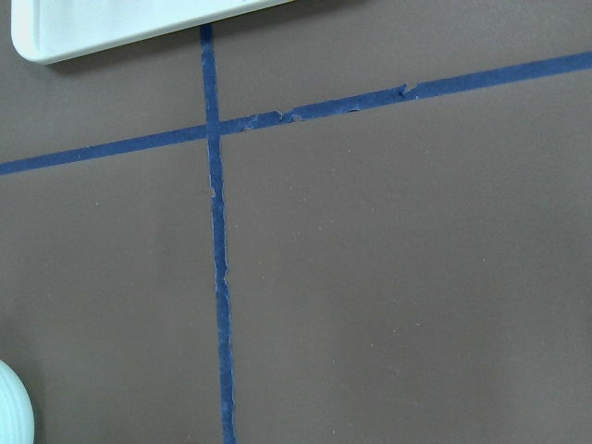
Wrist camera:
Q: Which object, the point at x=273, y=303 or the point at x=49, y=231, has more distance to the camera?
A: point at x=49, y=231
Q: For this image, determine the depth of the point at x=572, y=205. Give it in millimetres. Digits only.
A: 235
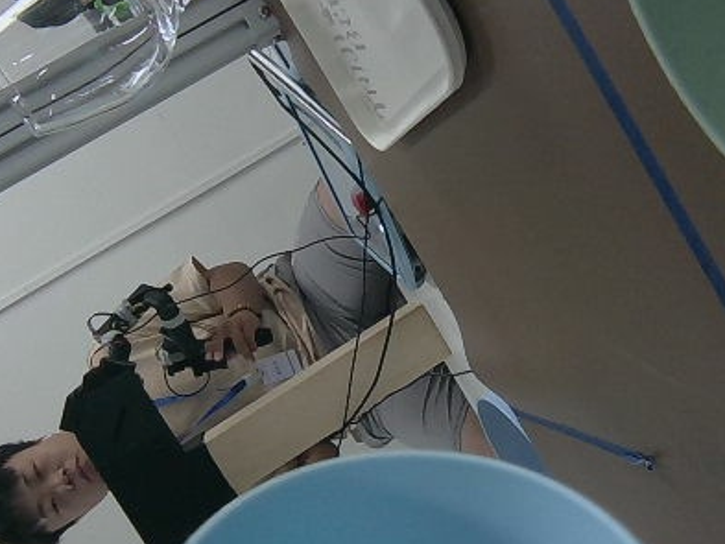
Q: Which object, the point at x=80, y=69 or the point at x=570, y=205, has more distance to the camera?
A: point at x=80, y=69
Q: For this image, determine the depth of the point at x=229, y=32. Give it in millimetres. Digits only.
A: 675
